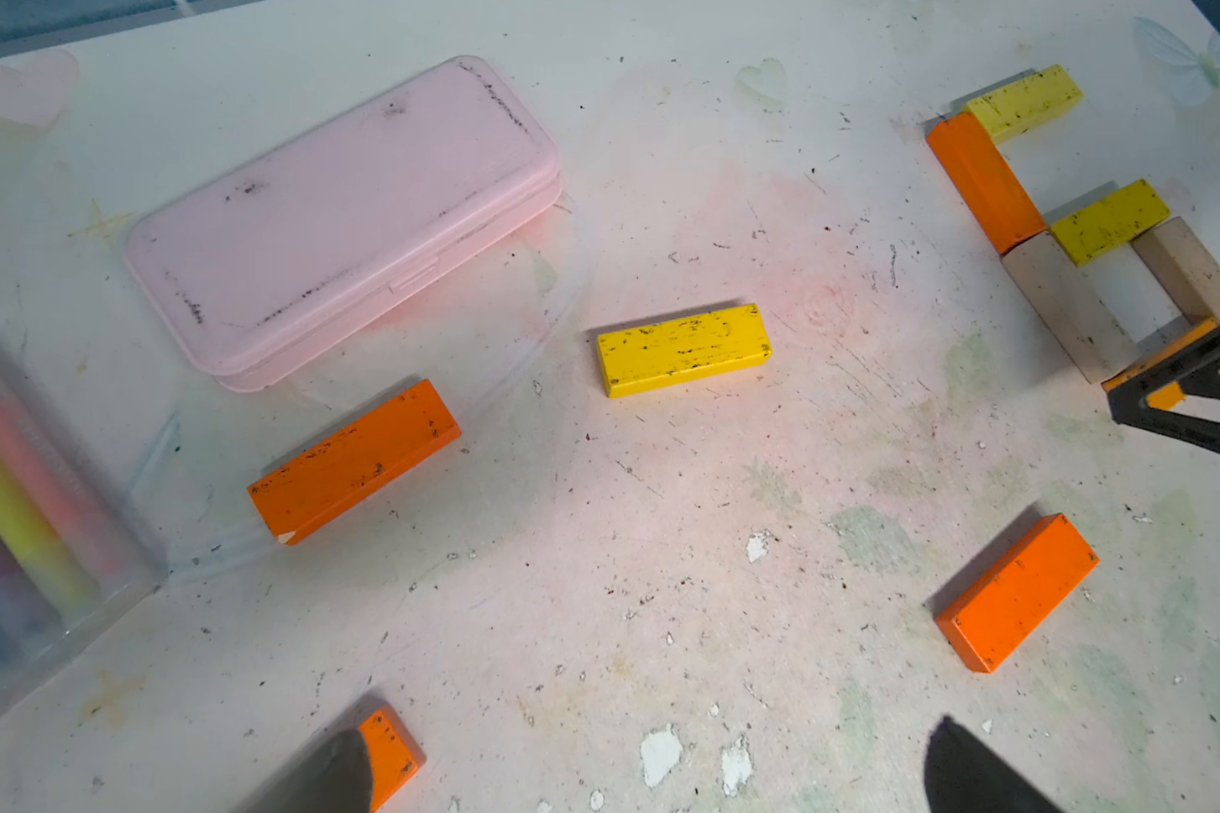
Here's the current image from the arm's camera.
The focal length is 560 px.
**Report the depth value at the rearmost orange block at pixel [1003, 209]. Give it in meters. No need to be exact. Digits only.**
0.34

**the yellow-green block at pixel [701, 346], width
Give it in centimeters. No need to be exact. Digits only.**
3

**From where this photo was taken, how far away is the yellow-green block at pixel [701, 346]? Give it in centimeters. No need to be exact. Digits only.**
29

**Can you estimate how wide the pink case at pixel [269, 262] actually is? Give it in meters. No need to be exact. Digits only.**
0.09

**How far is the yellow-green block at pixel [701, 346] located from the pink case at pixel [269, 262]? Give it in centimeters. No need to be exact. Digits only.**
21

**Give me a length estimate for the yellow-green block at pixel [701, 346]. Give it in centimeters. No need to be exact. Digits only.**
9

